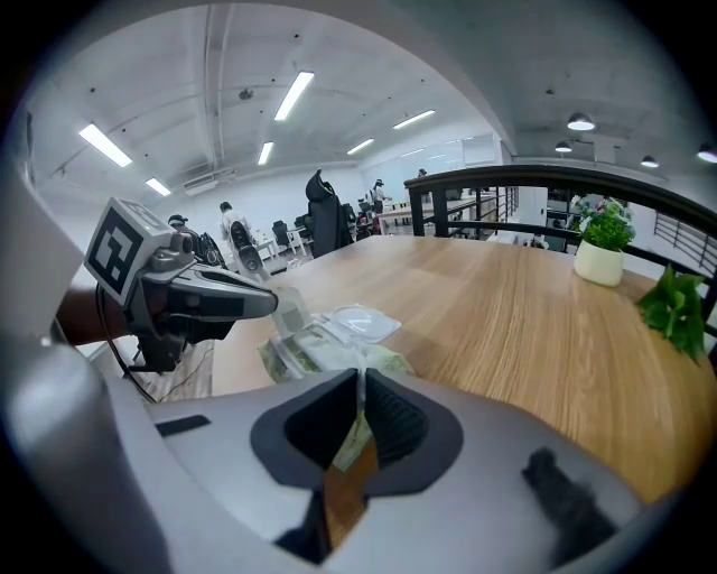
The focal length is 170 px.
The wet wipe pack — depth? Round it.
15cm
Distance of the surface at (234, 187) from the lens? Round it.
398cm
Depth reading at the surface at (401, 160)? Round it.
452cm
